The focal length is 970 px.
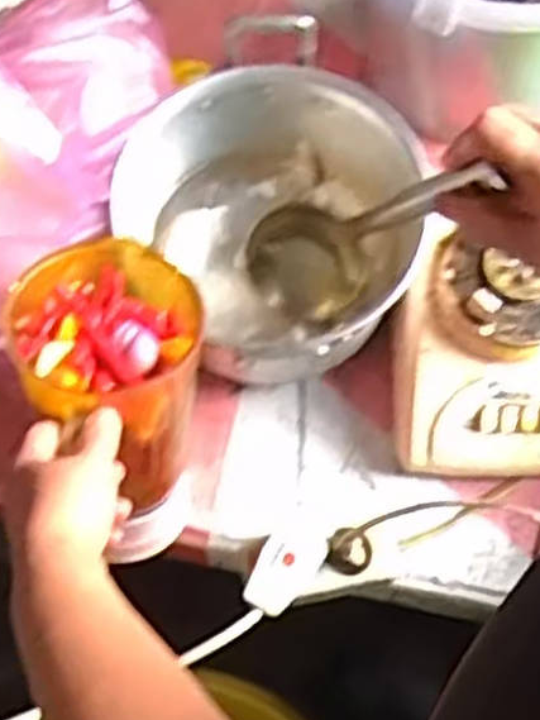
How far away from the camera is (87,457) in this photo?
0.494m

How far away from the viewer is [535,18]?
0.695 metres

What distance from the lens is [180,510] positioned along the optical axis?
0.757 m

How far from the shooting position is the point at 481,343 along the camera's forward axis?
713mm

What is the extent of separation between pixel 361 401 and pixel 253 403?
86mm

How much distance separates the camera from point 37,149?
59.4cm

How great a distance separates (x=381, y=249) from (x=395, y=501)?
198 mm

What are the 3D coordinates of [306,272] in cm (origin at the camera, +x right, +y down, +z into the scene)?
(2.8, -6.4, 77.8)

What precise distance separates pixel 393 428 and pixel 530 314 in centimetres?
14.8

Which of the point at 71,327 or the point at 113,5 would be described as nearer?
the point at 71,327

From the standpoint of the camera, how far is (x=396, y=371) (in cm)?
77.2

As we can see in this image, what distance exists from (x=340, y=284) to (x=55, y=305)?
10.17 inches

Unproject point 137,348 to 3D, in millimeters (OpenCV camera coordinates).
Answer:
(-80, -5, 590)

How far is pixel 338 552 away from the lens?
0.697 metres

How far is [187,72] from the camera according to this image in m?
0.859

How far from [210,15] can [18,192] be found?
381mm

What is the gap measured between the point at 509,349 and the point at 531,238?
20.6cm

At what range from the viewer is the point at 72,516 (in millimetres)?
459

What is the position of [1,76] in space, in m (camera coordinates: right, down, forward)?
(-0.155, -0.159, 0.587)
